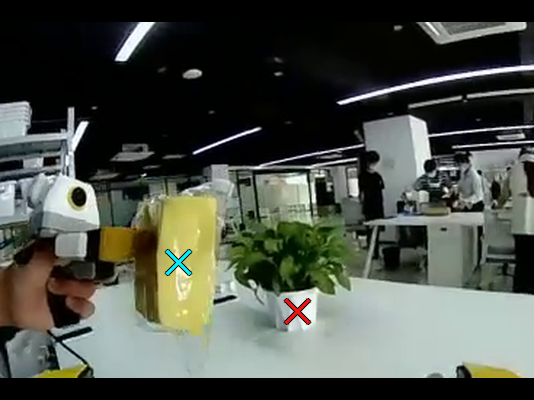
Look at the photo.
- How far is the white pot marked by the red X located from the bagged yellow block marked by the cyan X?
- My estimate is 0.706 m.
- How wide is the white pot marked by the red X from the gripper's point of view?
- Around 0.131 m across.
